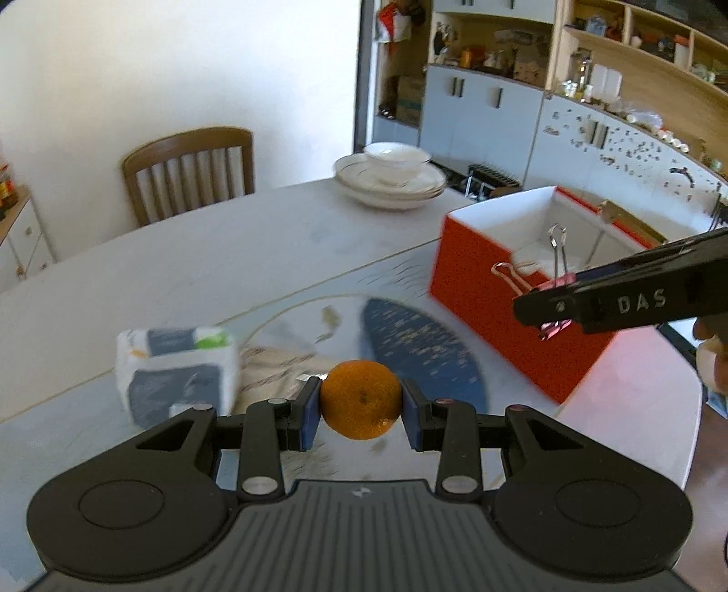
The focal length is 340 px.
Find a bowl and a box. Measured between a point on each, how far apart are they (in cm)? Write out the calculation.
Bowl: at (395, 163), depth ≈ 50.8 cm
Box: at (410, 89), depth ≈ 237.5 cm
Offset across the image ≈ 153.6 cm
Depth offset = 237.5 − 50.8 = 186.7 cm
Total distance = √(offset across the image² + depth offset²) = √(153.6² + 186.7²) = 241.8 cm
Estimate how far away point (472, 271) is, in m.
0.329
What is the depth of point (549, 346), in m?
0.276
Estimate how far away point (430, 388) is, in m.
0.300
